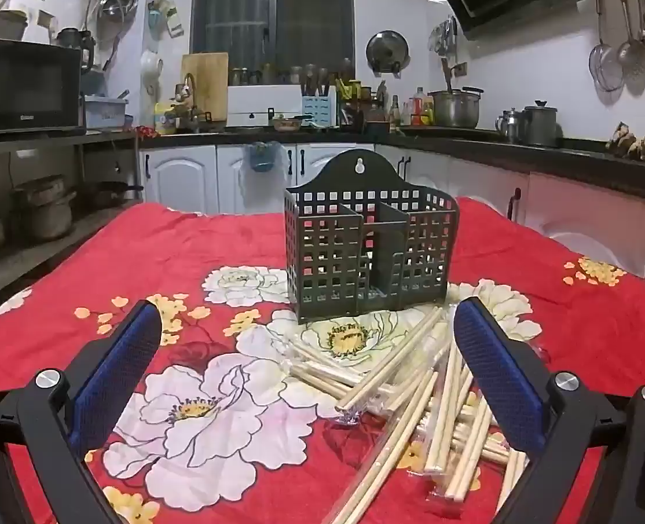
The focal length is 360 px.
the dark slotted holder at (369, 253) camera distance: 14.0 in
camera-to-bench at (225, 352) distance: 11.5 in
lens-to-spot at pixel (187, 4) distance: 72.3 in
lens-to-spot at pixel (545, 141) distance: 43.4 in
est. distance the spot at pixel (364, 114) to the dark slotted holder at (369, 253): 79.5 in
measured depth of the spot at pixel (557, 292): 14.9 in
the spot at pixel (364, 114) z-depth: 84.1 in
